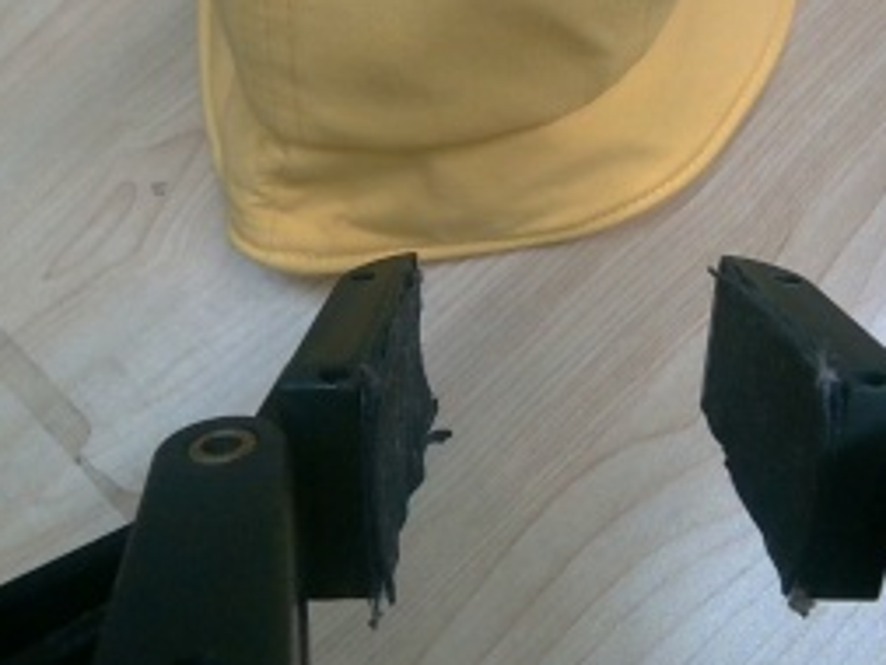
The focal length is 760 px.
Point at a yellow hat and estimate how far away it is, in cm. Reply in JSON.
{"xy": [488, 40], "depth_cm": 15.5}
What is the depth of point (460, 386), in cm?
20.7
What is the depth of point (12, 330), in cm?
21.7
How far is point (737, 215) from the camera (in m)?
0.215
